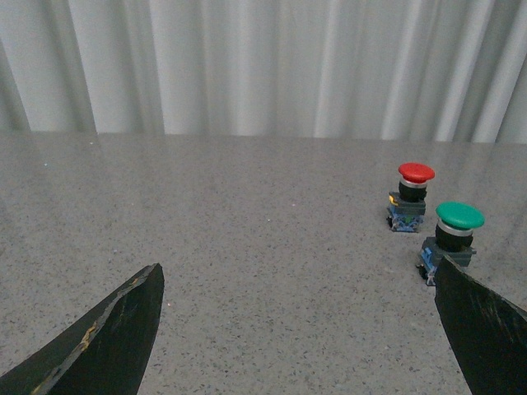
Aligning the TCP with the red button located at (417, 173) requires a shift to the right.
The forward distance from the fingertips along the tool axis to the red button located at (417, 173) is 242 millimetres.
To be in line with the green button located at (456, 214), the fingertips should slide 156 millimetres right.
In the gripper's forward direction, the gap from the tips to the green button located at (456, 214) measures 158 millimetres.
